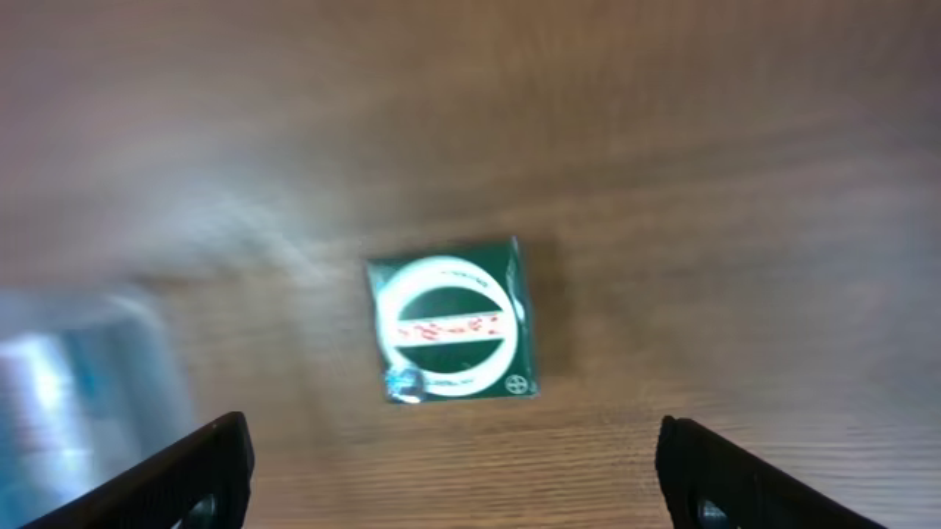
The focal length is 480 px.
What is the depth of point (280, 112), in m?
0.227
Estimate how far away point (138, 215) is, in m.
0.244
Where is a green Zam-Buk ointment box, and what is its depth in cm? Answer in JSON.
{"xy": [449, 293], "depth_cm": 19.2}
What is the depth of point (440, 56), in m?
0.212
